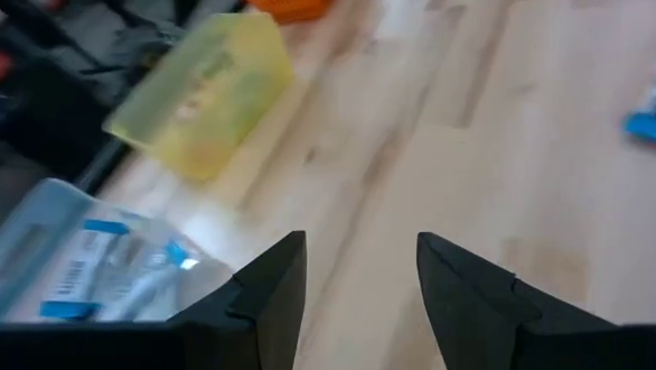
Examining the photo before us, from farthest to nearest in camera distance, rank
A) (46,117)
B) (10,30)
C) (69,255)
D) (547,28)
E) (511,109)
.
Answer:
1. (10,30)
2. (46,117)
3. (69,255)
4. (547,28)
5. (511,109)

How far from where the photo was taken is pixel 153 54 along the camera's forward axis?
302.4 cm

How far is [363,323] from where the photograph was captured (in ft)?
0.742

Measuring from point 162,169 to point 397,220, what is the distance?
0.954ft

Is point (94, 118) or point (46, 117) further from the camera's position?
point (94, 118)

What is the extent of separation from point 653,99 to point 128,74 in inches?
140.73

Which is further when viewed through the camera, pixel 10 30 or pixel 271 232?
pixel 10 30

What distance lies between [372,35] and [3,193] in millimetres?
3183

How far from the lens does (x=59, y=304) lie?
0.303 m

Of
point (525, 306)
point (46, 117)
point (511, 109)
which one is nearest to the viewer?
point (525, 306)

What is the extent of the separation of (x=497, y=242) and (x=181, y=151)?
270 mm

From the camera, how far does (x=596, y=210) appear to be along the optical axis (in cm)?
20.6

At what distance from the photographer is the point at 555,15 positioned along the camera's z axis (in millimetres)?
301

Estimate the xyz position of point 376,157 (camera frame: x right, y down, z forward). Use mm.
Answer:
(40, -22, 296)

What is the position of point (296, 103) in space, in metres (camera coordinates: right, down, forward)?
(-0.034, -0.085, 0.382)

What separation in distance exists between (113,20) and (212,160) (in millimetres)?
4357

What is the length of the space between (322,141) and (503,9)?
0.207 meters

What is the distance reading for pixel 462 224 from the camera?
0.235m

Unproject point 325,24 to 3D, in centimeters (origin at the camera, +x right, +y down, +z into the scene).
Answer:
(-0.4, -20.0, 44.9)

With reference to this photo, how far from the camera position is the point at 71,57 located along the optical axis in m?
3.152

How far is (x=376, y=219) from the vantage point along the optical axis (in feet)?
0.867

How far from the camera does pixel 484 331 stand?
6.8cm

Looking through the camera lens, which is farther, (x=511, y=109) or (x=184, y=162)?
(x=184, y=162)
